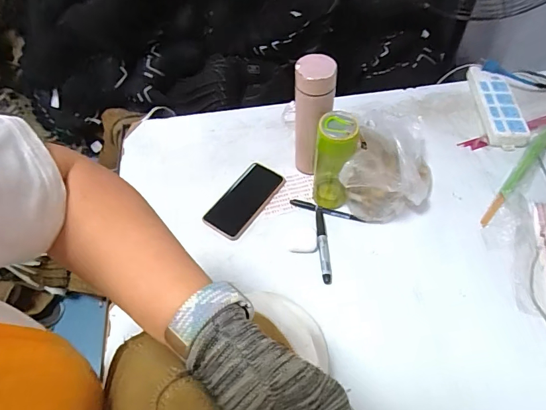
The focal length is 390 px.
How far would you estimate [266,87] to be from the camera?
1.440m

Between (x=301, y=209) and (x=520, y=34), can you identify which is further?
(x=520, y=34)

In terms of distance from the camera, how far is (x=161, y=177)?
0.797 metres

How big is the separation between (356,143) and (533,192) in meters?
0.408

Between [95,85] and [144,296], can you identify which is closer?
[144,296]

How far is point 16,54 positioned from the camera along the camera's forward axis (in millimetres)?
1775

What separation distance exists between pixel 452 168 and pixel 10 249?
2.491ft

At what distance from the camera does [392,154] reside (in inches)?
28.50

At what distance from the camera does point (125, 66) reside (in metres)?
1.604

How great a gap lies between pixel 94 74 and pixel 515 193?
1.604m

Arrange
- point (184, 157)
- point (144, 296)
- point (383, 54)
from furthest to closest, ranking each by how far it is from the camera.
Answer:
point (383, 54), point (184, 157), point (144, 296)

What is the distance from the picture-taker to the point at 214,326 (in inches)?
10.36

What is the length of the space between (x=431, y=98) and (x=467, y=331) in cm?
55.9

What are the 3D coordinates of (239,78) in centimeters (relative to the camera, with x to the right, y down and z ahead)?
(-12.2, -46.8, 145.2)

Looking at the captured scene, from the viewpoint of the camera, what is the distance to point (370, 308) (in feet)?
2.019

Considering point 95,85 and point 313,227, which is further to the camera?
point 95,85

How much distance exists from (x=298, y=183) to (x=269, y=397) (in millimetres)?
571

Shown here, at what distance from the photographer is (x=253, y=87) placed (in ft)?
4.763

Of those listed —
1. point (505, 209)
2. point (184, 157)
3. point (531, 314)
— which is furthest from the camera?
point (184, 157)

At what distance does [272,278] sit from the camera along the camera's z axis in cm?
66.1

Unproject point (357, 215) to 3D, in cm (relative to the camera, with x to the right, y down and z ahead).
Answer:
(15.7, 2.0, 71.6)

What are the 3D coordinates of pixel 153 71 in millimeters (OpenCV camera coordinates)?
(-478, -534, 1591)

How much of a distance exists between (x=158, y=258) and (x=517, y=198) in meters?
0.695
